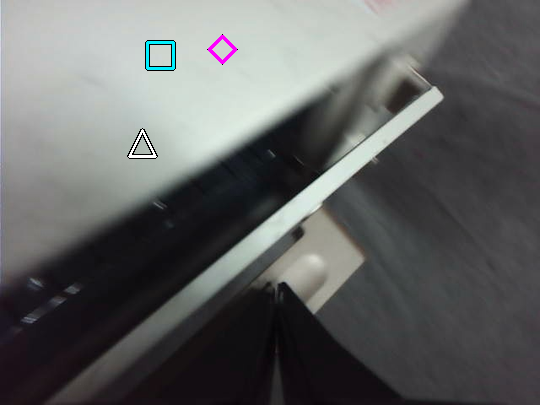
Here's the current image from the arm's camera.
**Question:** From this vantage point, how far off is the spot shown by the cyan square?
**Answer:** Somewhere near 141 millimetres.

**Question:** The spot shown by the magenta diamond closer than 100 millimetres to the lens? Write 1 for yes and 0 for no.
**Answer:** 0

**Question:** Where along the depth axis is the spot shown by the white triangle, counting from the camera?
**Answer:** It's roughly 124 millimetres from the lens.

